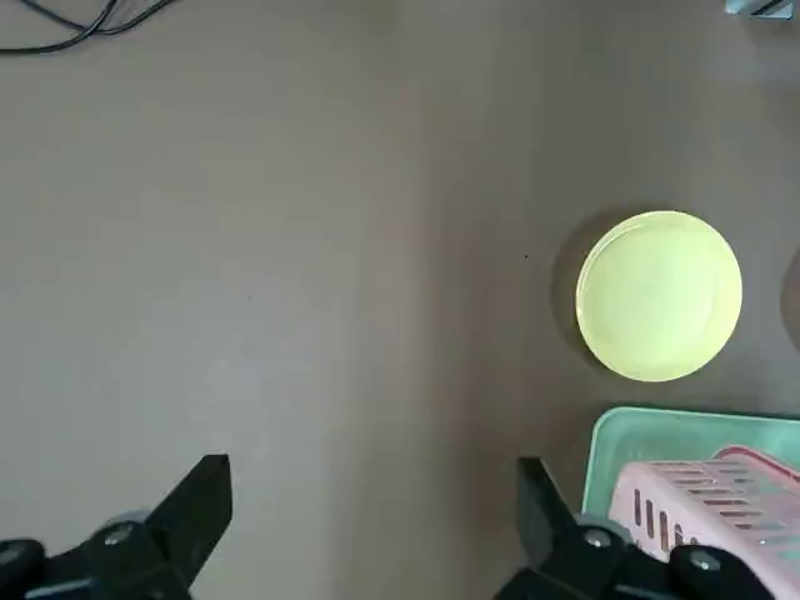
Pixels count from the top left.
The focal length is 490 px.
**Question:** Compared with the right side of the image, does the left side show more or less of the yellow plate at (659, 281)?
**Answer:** less

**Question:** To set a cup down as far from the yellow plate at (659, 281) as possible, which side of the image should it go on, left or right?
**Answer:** left

